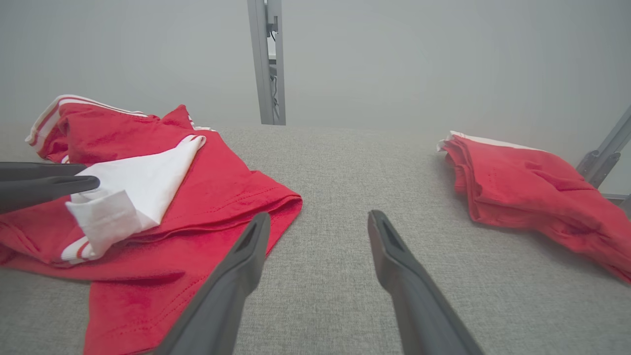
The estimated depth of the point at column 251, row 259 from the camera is 8.2 centimetres.
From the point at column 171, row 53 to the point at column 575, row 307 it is 80.1 centimetres.
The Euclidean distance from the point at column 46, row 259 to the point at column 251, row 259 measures 16.3 centimetres.
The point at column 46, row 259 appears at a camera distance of 14.6 centimetres.
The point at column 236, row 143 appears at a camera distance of 32.8 centimetres.
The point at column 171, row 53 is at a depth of 59.9 centimetres.
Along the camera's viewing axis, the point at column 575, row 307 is 15.3 centimetres out.
